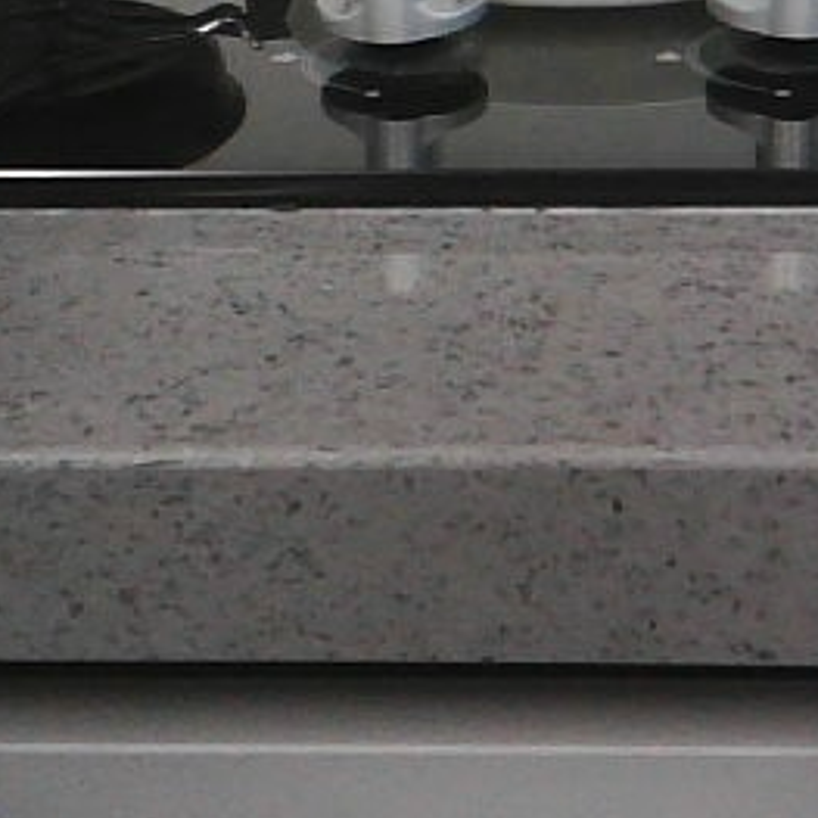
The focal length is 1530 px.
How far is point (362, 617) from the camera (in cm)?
24.4
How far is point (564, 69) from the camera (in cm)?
39.9
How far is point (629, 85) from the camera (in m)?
0.400
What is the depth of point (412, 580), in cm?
24.1
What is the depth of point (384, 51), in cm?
36.3
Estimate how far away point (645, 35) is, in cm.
40.0
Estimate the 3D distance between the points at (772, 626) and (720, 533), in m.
0.020
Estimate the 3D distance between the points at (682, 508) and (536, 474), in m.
0.023
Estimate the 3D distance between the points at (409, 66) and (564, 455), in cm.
15.1
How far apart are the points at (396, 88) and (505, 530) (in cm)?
14.8
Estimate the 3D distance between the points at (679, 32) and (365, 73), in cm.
8.8
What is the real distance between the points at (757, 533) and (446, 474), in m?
0.049
